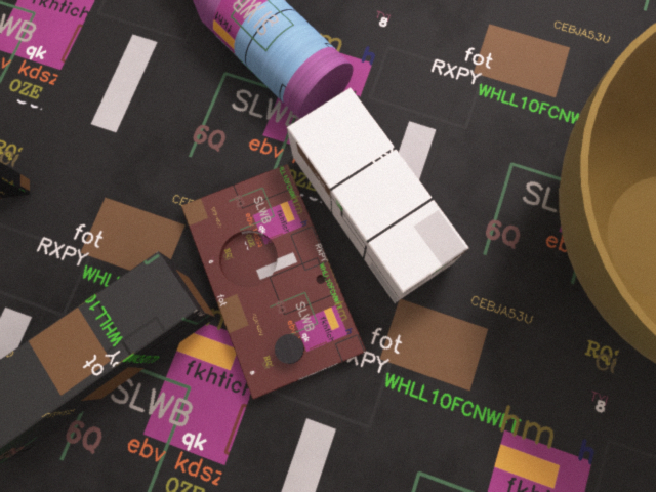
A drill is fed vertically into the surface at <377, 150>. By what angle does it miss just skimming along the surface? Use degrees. 90
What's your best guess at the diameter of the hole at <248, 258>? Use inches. 1.4
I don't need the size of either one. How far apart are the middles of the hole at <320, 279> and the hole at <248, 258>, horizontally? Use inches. 1.9
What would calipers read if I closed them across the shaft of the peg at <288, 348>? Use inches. 0.7
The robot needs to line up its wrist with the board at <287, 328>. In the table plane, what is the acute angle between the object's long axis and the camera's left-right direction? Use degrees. 68
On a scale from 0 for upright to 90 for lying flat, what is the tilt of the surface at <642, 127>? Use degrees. 43
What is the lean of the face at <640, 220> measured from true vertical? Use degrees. 90
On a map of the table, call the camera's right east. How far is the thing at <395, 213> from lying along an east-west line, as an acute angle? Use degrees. 56
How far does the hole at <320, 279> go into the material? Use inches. 0.2
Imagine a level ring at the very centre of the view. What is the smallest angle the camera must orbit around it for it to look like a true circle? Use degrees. 12
